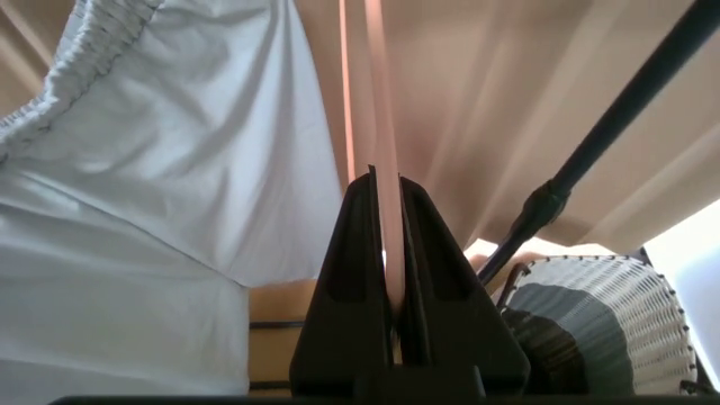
Question: How far from the camera would you say pixel (671, 47) is in mm? A rough figure will do.
Answer: Roughly 198 mm.

Question: How far does pixel (596, 20) lie from the point of view of this shot in mm? A rough figure will do.
Answer: Roughly 503 mm.

Question: In this photo, does pixel (170, 234) lie less than 500 mm from the point the shot was taken from? Answer yes or no.
Answer: Yes.

Question: Report the depth value at pixel (117, 225). (Unit: mm) A rough figure will do.
Answer: Roughly 299 mm.

